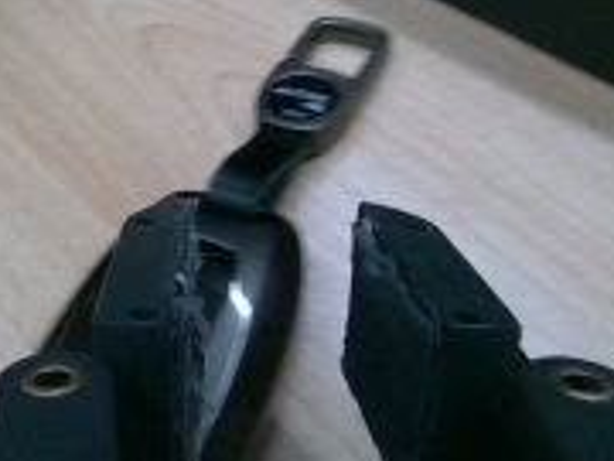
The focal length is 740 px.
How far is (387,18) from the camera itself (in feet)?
0.63

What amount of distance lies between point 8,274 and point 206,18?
0.09 meters

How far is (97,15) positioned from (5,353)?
0.332 feet

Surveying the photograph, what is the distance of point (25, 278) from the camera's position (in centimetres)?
14.6

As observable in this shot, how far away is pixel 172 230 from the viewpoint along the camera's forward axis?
0.301 ft

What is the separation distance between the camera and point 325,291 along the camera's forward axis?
14.1 cm

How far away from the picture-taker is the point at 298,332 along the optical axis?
135 mm

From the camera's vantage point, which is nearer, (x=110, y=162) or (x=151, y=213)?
(x=151, y=213)

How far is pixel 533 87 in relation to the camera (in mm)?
175

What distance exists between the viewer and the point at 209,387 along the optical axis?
100 mm

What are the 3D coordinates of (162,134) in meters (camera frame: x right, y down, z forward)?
(-0.034, -0.022, 0.169)

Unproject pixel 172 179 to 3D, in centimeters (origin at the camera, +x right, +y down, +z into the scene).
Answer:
(-3.0, -1.1, 16.1)

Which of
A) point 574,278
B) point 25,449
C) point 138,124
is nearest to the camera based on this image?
point 25,449

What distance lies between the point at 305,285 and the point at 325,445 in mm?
30

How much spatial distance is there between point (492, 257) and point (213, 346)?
0.218 feet

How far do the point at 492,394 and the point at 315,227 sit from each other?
0.263 ft

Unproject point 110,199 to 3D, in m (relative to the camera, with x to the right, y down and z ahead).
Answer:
(-0.043, -0.007, 0.158)

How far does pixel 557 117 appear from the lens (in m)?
0.17

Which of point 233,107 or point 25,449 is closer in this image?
point 25,449

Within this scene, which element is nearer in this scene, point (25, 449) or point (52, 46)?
point (25, 449)

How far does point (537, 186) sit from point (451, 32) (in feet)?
0.16

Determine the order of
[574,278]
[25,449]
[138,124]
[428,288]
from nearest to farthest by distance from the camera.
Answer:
[25,449], [428,288], [574,278], [138,124]

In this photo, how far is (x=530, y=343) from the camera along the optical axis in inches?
5.40
